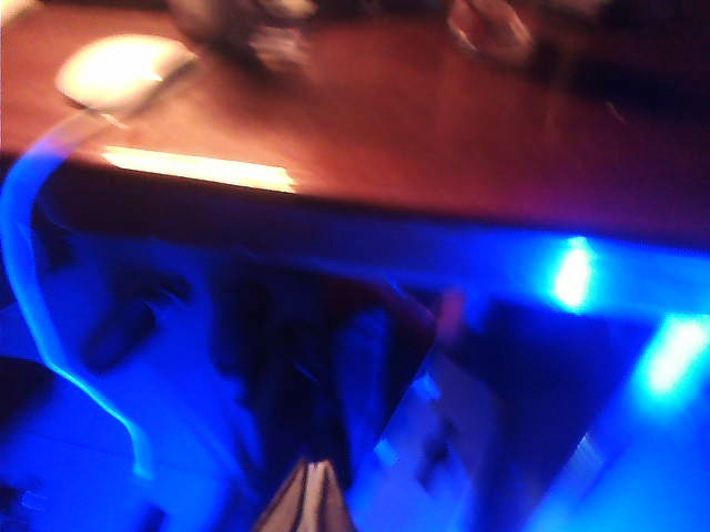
Looking at this photo, what's the depth of the spot at column 70, row 431?

about 101.1cm

Ranking the spot at column 101, row 334 and the spot at column 151, row 137 by distance from the camera, which comes out farther?

the spot at column 101, row 334

How long would a straight line from the spot at column 180, row 280 to the spot at column 151, row 137 be?

about 101.4cm

Work out how far the spot at column 59, row 48 is from the camera's viewpoint.

about 43.6cm

